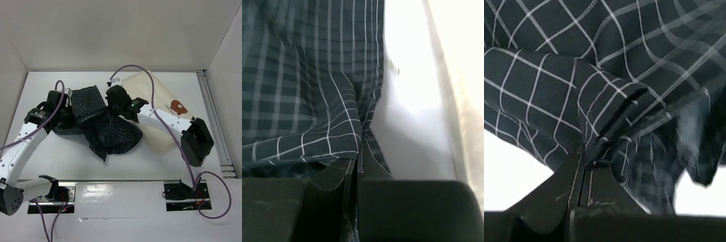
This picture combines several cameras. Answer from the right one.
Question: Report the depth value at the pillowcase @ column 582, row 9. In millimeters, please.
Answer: approximately 214mm

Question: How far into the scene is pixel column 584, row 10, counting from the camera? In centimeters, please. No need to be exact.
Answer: approximately 21cm

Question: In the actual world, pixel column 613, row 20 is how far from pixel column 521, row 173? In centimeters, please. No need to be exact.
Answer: approximately 18cm

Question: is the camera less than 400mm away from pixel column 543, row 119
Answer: yep

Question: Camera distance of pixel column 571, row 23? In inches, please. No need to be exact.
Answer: approximately 8in

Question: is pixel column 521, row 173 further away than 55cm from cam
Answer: nope

